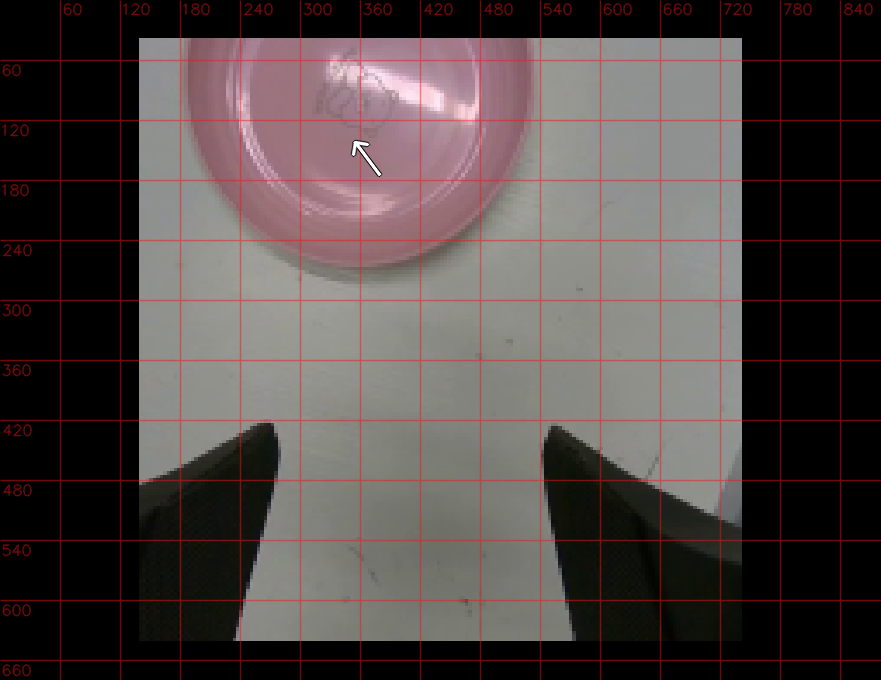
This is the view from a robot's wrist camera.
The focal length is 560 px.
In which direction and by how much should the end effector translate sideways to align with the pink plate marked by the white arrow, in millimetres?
44 to the left
